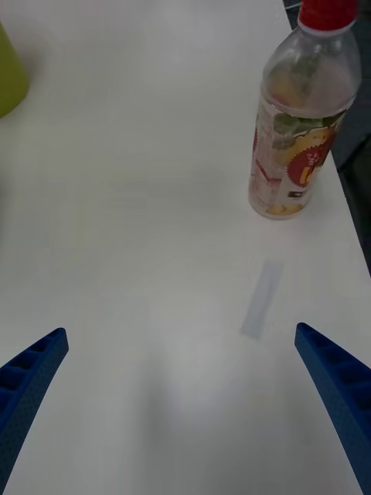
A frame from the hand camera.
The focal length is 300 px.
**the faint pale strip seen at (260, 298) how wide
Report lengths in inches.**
about 0.8 inches

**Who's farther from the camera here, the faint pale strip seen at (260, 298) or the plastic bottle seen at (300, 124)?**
the faint pale strip

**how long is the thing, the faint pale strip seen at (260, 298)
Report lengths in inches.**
about 3.3 inches

